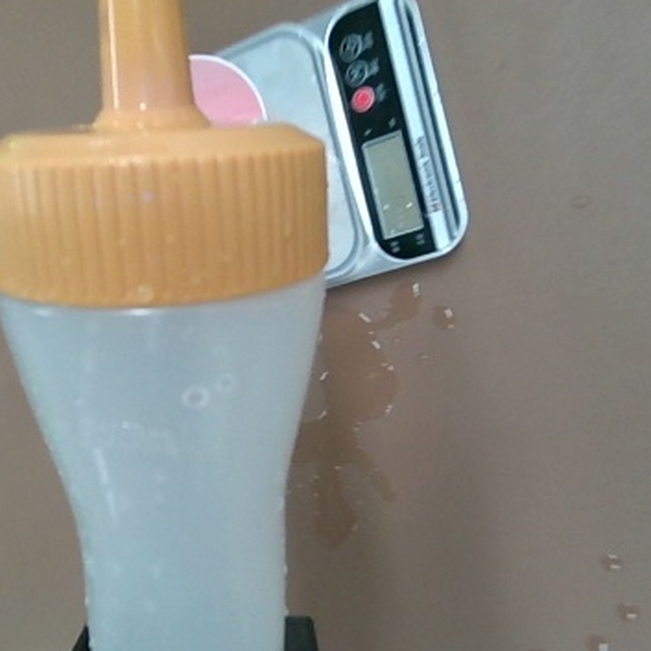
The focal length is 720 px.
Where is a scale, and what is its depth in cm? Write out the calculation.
Location: (347, 72)
Edge pixels: (313, 17), (406, 264)
Apparent span = √((406 - 313)² + (264 - 17)²) = 264 px
Physical span ≈ 14.9 cm
Distance = focal length × physical span / apparent span = 720 × 14.9 / 264 = 40.6 cm
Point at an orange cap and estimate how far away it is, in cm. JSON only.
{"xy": [150, 205], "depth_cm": 8.9}
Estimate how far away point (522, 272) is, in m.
0.397
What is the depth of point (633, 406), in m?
0.385
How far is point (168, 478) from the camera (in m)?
0.105
